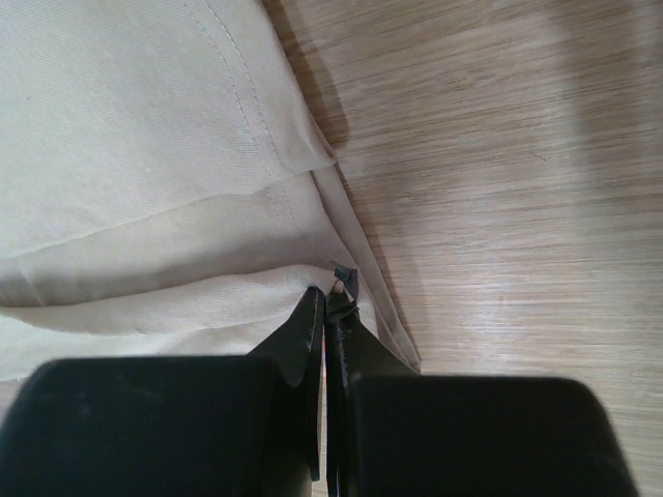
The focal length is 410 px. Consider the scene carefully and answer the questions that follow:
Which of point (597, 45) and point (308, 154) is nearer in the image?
point (597, 45)

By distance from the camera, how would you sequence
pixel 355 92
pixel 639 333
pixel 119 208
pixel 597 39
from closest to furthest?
pixel 597 39, pixel 355 92, pixel 639 333, pixel 119 208

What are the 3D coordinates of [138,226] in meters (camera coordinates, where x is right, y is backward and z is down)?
(-0.089, -0.185, -0.010)

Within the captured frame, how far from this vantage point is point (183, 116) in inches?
5.61

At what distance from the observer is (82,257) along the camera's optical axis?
0.684 feet

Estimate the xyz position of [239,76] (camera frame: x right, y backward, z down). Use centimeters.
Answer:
(-3.0, -12.8, -5.5)

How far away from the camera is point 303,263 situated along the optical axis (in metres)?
0.17

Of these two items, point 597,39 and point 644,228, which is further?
point 644,228

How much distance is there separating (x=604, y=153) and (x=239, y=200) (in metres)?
0.12

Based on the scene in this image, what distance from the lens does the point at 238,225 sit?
168 millimetres

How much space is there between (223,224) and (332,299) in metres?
0.07

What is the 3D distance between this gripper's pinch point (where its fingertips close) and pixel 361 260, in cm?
2.5

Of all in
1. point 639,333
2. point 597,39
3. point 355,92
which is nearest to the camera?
point 597,39

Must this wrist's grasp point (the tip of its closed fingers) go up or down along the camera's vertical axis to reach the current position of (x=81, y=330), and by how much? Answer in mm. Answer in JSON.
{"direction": "down", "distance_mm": 27}

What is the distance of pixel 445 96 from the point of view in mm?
117

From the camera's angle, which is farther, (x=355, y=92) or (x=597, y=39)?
(x=355, y=92)

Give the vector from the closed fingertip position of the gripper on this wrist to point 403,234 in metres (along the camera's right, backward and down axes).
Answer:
(0.029, -0.004, -0.023)

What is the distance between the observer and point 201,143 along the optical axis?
14.7 cm

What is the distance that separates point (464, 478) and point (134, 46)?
0.15 meters

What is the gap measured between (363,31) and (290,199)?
64 millimetres

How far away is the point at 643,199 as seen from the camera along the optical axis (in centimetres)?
12.0

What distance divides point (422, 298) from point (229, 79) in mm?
113

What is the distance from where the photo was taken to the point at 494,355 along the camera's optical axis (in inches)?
7.25

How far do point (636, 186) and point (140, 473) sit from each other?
14.1 cm

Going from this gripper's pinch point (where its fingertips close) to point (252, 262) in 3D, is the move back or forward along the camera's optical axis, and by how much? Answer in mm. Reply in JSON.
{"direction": "forward", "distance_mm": 28}

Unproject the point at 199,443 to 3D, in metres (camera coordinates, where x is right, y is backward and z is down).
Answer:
(-0.010, -0.030, 0.015)

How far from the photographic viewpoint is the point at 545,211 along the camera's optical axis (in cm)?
13.2
